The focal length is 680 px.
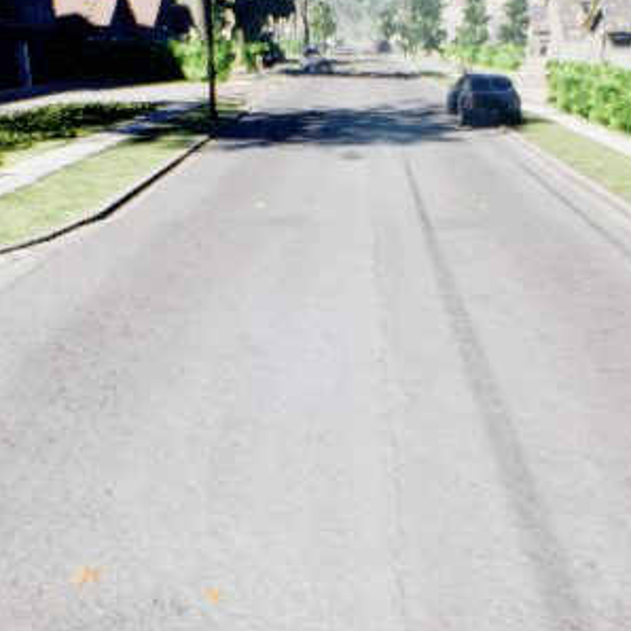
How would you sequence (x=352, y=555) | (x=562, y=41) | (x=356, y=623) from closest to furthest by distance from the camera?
(x=356, y=623) < (x=352, y=555) < (x=562, y=41)

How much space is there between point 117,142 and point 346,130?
275 inches

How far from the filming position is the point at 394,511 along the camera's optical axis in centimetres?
444

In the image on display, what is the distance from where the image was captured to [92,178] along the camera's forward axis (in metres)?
13.5

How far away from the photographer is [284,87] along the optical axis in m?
36.1

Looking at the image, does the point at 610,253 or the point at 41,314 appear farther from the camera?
the point at 610,253

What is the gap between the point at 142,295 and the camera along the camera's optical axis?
7.89m

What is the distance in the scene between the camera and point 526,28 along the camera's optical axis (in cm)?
6376

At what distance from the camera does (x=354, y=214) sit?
11.2 meters

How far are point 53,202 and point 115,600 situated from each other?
363 inches

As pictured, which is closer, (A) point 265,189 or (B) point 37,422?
(B) point 37,422

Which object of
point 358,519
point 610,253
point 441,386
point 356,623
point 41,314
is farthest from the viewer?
point 610,253

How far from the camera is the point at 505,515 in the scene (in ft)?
14.3

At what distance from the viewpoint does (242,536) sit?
4262 millimetres

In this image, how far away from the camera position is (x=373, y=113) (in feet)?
82.6

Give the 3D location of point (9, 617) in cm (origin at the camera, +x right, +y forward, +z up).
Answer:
(-156, 377, -152)

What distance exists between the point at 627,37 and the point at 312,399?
151 ft

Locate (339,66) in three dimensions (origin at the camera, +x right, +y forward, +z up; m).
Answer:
(2.29, 60.27, 23.05)

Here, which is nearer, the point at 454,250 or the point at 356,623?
the point at 356,623

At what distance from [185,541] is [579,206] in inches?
389

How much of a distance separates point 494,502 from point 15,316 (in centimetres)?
529

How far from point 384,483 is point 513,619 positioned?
4.14 feet

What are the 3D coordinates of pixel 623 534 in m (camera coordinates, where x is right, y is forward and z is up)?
(1.88, 4.18, -1.31)
